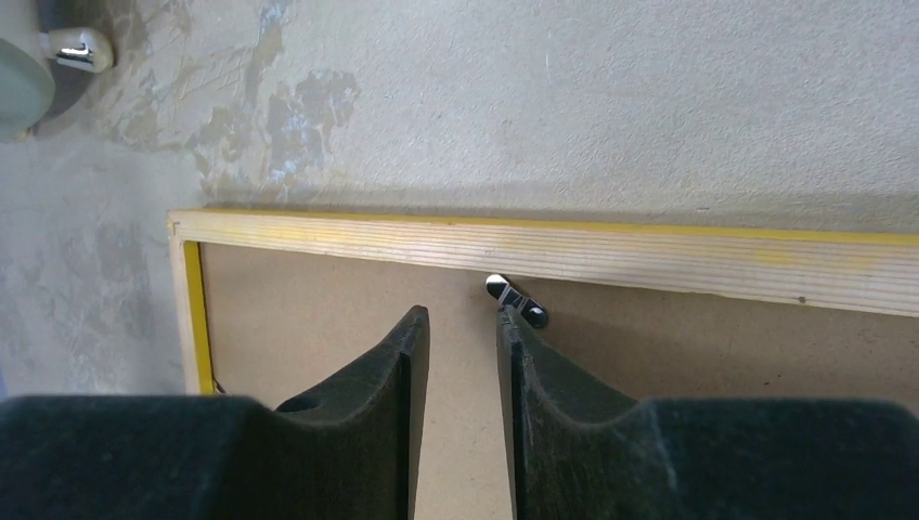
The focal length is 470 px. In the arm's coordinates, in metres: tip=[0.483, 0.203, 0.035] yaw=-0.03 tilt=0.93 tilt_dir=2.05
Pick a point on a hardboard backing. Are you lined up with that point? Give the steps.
Hardboard backing: pixel (305, 309)
Going straight down, the gripper lands at: (491, 306)
Gap right in the image ~ -0.094 m
Gap up in the image ~ -0.011 m
Image right, in the arm's axes = (cos(yaw), sin(yaw)) = (cos(-0.03), sin(-0.03)) = (1.000, -0.030)
Image up, in the arm's axes = (-sin(yaw), cos(yaw)) = (0.030, 1.000)
Move = gap right * image right + gap up * image up = -0.094 * (1.000, -0.030) + (-0.011) * (0.030, 1.000) = (-0.094, -0.008) m
Goal = tip + move = (0.483, 0.203) + (-0.094, -0.008) = (0.389, 0.195) m
Distance to move = sqrt((-0.094)**2 + (-0.008)**2) = 0.094 m
Lined up (within 0.02 m)? 0.094 >= 0.02, so no
